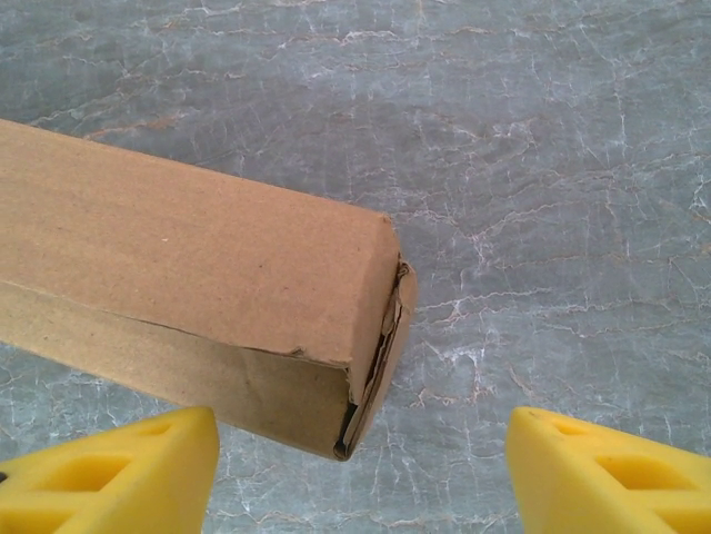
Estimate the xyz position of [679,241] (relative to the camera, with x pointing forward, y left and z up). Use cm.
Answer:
(26.9, -20.0, 1.3)

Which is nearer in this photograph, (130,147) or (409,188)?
(409,188)

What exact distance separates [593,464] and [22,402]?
0.329 metres

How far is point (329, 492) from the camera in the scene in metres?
0.247

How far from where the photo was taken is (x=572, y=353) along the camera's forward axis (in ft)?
0.842

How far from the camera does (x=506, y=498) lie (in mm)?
240

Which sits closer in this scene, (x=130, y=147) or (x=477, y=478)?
(x=477, y=478)

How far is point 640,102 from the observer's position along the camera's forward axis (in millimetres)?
295

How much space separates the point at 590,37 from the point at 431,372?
0.265 meters

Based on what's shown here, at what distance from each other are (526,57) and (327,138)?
0.155 metres

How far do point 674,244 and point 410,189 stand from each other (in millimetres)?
169

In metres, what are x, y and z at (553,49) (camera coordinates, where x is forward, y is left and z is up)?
(0.311, -0.140, 0.154)

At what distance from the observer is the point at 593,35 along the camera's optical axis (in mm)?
312

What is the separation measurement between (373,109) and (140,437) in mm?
276

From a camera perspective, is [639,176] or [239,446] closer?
[239,446]

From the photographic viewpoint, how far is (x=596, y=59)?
306 millimetres

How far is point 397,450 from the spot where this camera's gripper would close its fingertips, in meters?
0.174

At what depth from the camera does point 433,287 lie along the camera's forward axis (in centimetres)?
27.3

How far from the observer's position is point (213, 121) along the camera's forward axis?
0.316 metres

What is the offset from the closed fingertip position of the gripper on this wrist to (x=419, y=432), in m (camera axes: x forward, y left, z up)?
(0.159, -0.034, -0.063)

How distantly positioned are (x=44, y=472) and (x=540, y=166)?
0.296m

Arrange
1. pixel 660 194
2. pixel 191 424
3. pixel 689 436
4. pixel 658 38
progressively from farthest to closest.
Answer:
pixel 658 38
pixel 660 194
pixel 689 436
pixel 191 424

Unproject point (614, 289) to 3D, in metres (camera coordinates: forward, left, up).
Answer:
(0.264, -0.156, -0.016)

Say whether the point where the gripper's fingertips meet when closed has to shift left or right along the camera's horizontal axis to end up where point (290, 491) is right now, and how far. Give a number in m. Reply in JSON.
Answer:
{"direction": "left", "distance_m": 0.040}

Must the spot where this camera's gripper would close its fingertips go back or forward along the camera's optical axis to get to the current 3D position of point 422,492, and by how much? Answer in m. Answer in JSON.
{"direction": "forward", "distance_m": 0.150}

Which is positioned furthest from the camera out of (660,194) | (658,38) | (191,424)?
(658,38)

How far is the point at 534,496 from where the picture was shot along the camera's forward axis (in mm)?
84
